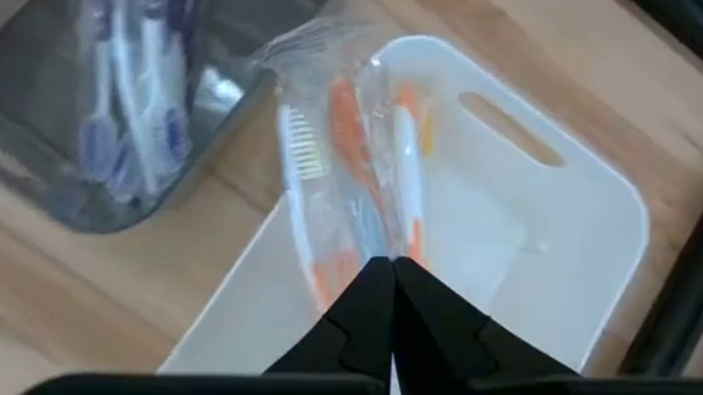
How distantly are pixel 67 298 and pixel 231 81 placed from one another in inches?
5.34

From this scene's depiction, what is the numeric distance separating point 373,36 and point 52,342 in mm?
228

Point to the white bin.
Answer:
(569, 267)

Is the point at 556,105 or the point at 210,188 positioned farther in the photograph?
the point at 556,105

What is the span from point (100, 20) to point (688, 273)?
1.118 ft

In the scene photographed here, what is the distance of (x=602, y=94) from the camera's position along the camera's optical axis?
0.984 ft

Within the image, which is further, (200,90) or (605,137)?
(605,137)

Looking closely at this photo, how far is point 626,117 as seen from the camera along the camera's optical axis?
0.991 feet

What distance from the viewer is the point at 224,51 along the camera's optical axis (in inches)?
10.08

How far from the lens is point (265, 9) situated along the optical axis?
0.262 m

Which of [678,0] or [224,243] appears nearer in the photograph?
[224,243]

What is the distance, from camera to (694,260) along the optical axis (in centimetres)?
29.0

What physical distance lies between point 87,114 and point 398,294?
21.6 cm

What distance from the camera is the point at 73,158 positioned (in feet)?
0.780

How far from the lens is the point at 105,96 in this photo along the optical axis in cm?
21.3

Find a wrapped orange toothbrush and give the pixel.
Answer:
[353, 185]

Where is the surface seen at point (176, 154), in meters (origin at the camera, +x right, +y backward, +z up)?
(-0.074, -0.203, 0.018)

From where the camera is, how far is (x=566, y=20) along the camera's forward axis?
30.0cm

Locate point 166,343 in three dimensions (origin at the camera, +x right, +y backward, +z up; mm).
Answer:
(-93, -240, -73)
